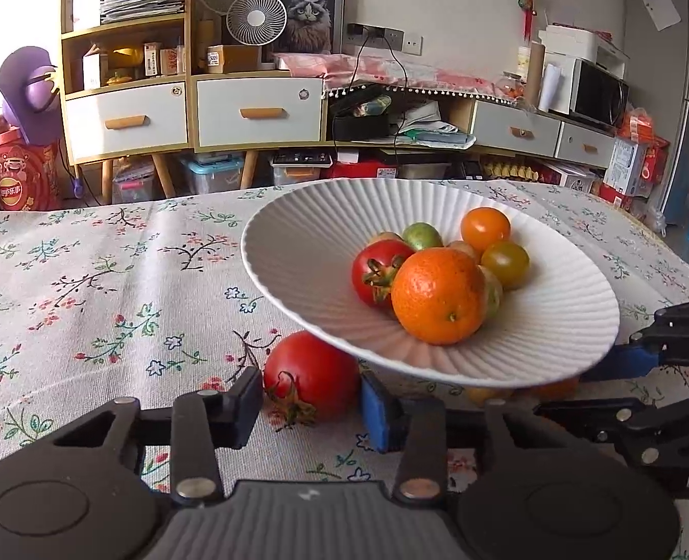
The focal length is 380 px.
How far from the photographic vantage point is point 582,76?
46.24 inches

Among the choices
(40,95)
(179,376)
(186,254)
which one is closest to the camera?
(179,376)

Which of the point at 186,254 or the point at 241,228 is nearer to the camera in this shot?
the point at 186,254

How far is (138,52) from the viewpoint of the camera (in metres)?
0.882

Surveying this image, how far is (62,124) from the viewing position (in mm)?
862

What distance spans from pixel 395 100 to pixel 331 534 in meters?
1.269

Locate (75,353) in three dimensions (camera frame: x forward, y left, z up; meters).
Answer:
(0.157, 0.137, -0.037)

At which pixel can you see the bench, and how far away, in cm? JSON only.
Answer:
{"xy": [66, 273], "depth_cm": 21.2}

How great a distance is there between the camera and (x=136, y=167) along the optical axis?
3.315 feet

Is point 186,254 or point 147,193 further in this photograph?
point 147,193

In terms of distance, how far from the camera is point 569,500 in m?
0.051

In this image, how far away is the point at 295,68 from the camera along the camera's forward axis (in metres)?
0.972

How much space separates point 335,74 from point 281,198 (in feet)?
3.067

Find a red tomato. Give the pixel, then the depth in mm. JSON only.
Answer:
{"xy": [313, 382], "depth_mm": 130}

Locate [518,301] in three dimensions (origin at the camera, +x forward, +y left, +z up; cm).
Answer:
(20.7, -10.2, -1.2)

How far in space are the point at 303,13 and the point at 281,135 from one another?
48.9cm

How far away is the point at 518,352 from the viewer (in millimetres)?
155

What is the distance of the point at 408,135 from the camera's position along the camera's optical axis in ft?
3.778

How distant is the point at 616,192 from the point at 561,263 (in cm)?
183.2
